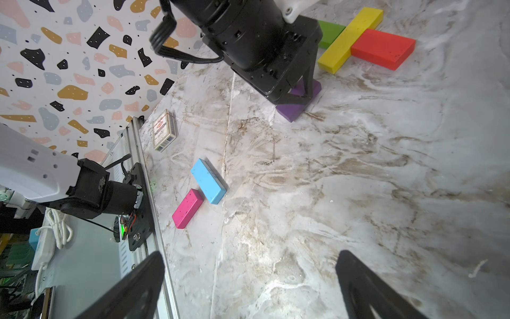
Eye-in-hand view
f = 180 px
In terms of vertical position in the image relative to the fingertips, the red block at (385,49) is further up.
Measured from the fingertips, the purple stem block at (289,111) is 0.20 m away.
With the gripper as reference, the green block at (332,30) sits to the right.
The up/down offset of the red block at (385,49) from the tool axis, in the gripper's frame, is 0.10 m up.
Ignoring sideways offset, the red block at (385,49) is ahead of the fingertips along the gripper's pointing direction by 0.18 m.
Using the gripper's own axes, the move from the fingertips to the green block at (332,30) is 0.12 m to the right, 0.13 m up and 0.25 m forward.
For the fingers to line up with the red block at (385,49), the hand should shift 0.16 m to the right.
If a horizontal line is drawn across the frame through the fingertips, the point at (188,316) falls below it.
